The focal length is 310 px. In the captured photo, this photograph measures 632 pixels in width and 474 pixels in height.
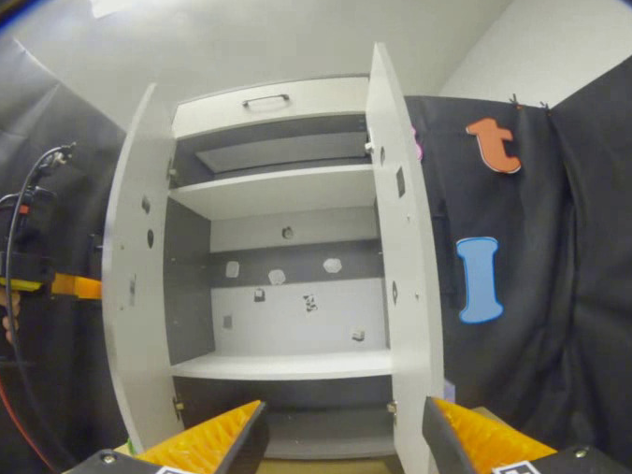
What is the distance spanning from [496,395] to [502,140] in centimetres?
114.6

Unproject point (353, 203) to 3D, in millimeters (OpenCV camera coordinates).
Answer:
(105, -110, 840)

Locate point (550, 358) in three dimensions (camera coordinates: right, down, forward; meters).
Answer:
(0.862, 0.474, 0.764)

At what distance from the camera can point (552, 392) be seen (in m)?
0.734

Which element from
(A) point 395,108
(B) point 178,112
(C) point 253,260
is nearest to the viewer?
(A) point 395,108

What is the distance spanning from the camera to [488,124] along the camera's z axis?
104.9 cm

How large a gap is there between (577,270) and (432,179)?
69.5cm

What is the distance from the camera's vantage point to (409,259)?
1.122ft

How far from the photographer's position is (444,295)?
0.867 meters

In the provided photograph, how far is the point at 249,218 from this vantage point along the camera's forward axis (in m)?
0.897

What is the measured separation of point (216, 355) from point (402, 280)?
62.2 centimetres

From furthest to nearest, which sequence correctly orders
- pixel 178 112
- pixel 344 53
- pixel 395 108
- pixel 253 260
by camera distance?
pixel 344 53, pixel 253 260, pixel 178 112, pixel 395 108

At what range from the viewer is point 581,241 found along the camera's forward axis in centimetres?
80.2

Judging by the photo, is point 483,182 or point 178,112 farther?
point 483,182

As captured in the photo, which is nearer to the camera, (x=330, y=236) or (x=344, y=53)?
(x=330, y=236)

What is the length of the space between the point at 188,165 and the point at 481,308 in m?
1.018

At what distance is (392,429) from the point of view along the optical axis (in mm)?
626

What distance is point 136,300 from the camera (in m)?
0.458

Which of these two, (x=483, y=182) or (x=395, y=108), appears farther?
(x=483, y=182)

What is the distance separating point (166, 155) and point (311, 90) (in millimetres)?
384

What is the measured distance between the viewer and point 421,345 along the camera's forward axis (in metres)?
0.291

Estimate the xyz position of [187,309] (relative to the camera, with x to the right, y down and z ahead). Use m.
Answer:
(-0.326, 0.195, 0.682)

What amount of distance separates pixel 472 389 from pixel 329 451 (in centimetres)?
56.8
